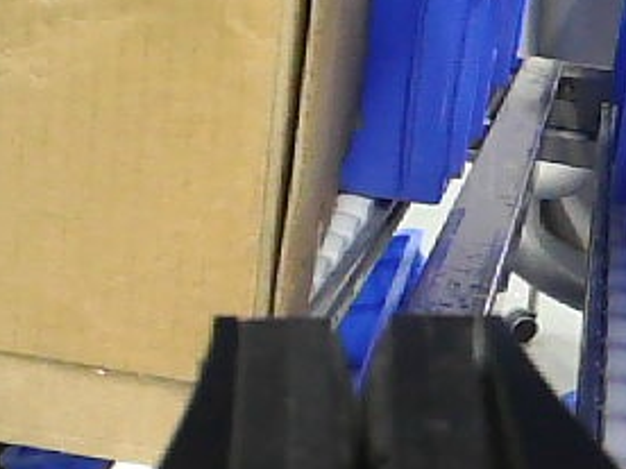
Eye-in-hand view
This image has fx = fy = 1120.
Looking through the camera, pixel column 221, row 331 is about 11.6 centimeters away.
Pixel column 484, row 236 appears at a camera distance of 62.3 centimeters.
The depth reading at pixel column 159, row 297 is 40.1 centimeters.
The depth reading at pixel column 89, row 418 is 42.8 centimeters.
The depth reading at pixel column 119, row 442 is 42.9 centimeters.
